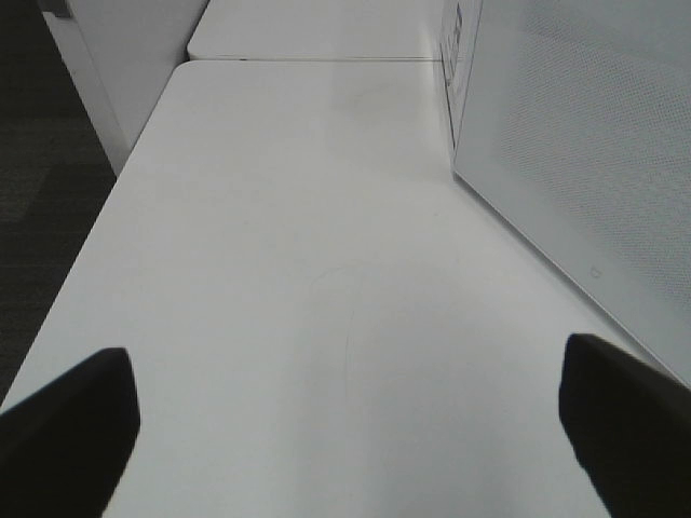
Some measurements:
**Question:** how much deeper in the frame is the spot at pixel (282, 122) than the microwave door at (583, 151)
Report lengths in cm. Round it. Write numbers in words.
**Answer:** twenty-four centimetres

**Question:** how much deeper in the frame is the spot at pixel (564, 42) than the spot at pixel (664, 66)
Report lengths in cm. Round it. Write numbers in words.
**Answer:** six centimetres

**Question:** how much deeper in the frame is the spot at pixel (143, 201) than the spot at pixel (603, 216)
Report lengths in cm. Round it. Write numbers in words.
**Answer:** fifteen centimetres

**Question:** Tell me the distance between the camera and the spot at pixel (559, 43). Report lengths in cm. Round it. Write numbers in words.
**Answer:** thirty-six centimetres

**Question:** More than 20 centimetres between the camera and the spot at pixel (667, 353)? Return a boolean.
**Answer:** true

